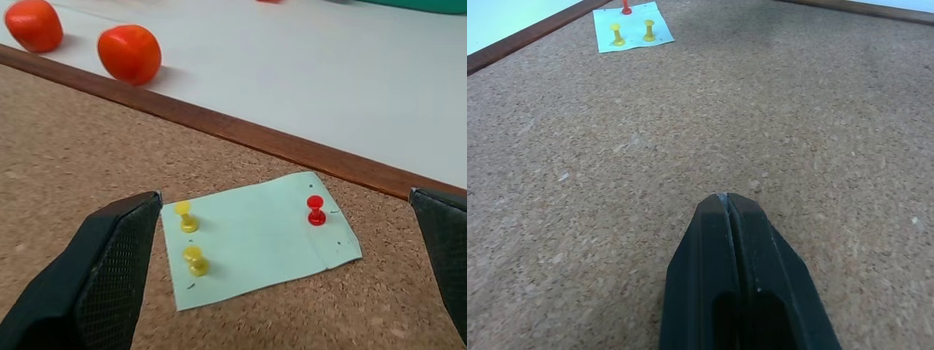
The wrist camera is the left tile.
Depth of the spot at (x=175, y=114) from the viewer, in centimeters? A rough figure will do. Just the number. 21
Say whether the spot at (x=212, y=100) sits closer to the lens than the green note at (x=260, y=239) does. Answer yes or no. no
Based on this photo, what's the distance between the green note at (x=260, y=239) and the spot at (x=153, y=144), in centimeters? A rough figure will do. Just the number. 8
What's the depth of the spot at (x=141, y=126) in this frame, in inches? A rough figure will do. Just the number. 8
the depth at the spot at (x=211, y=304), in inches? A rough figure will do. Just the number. 5
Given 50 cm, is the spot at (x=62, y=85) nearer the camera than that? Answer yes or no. yes
